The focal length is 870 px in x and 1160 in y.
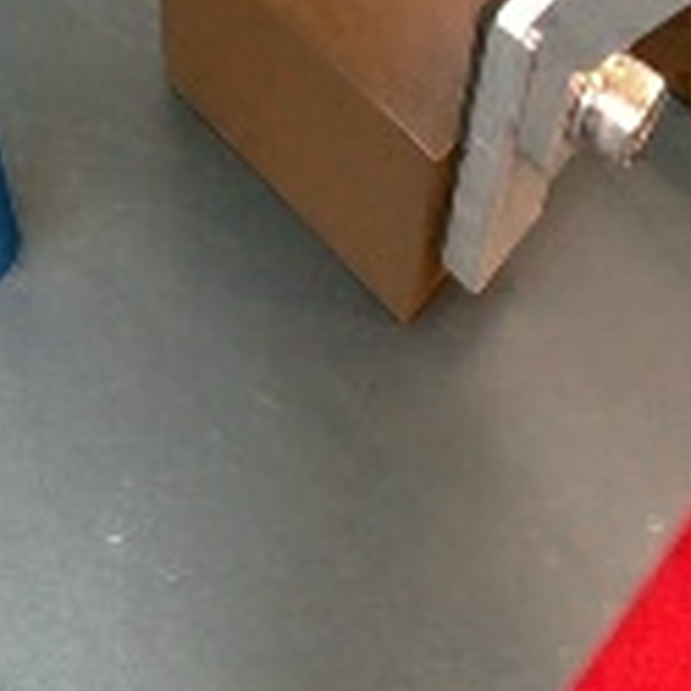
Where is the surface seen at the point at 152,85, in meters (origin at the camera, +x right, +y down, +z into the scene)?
(-0.037, -0.037, 0.160)

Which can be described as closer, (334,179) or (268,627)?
(268,627)

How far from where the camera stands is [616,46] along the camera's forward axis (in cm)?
11.4

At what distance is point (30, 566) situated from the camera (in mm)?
119

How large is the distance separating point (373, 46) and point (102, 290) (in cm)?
5.4

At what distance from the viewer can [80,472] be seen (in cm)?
12.6

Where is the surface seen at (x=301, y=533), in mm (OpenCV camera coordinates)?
(-6, 20, 125)

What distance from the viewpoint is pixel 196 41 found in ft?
0.55

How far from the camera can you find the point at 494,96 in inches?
4.95

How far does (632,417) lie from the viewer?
0.456 ft

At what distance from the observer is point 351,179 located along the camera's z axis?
15.0cm

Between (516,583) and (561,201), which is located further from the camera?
(561,201)

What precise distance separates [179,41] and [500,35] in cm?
6.0

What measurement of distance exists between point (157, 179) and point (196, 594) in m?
0.06

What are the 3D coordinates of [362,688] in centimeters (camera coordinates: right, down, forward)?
(0.2, 3.4, 11.7)

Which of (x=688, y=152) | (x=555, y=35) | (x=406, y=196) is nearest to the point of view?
(x=555, y=35)

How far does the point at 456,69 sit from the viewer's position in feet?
0.47

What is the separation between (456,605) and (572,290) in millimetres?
48

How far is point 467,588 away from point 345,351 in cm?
3.3

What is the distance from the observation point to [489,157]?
5.16 inches

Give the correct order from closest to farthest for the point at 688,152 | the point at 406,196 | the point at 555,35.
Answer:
the point at 555,35, the point at 406,196, the point at 688,152

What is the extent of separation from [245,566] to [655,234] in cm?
8.5

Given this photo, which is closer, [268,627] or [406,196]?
[268,627]
